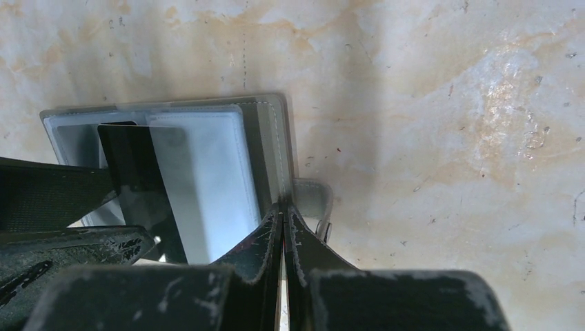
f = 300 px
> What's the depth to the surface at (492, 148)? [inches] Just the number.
4.5
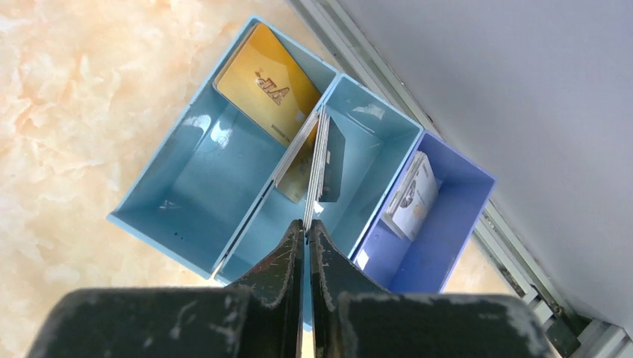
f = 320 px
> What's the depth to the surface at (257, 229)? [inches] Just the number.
11.3
